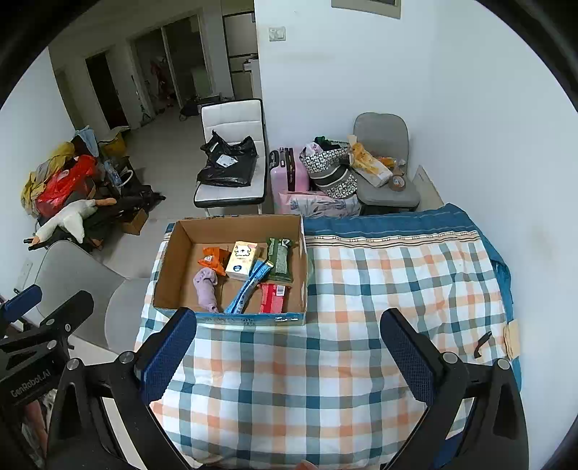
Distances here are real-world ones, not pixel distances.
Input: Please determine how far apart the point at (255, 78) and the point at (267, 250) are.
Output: 90.9 inches.
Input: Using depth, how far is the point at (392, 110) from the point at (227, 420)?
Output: 62.5 inches.
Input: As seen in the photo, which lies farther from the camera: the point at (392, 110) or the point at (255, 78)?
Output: The point at (255, 78).
